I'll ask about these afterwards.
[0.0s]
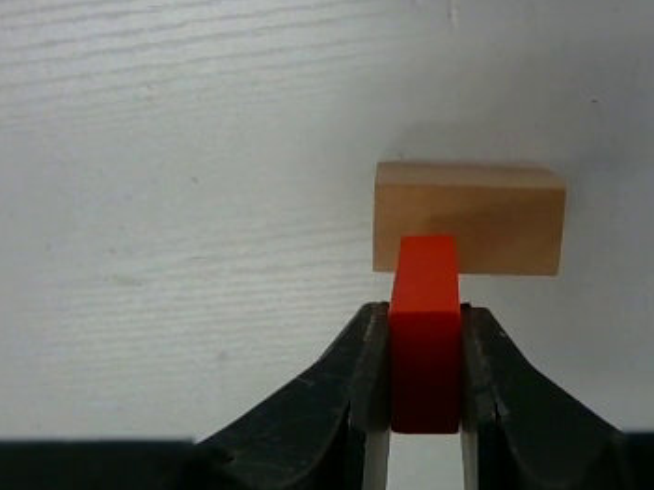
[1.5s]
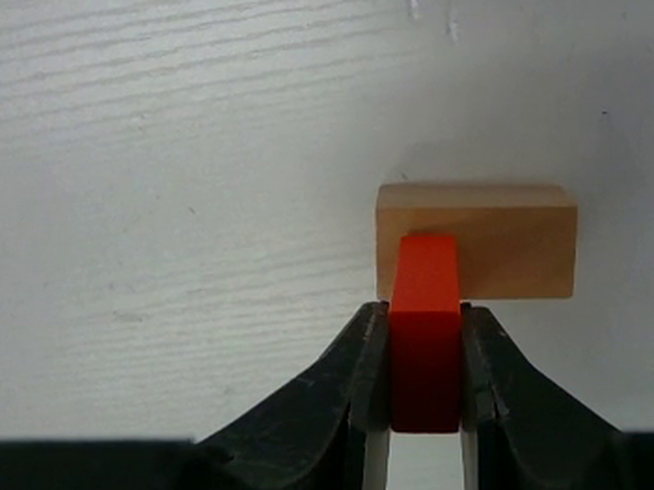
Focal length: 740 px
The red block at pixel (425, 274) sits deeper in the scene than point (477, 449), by 7 cm.
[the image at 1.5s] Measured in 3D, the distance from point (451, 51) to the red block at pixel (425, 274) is 7 cm.
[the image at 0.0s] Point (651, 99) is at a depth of 20 cm.
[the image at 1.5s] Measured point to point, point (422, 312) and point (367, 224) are 8 cm apart.
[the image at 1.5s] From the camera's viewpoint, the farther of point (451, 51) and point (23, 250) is point (23, 250).
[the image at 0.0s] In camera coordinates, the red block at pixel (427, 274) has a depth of 15 cm.
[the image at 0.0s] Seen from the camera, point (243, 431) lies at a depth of 9 cm.
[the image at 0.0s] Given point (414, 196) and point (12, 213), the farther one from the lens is point (12, 213).
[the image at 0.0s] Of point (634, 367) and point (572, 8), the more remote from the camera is point (634, 367).
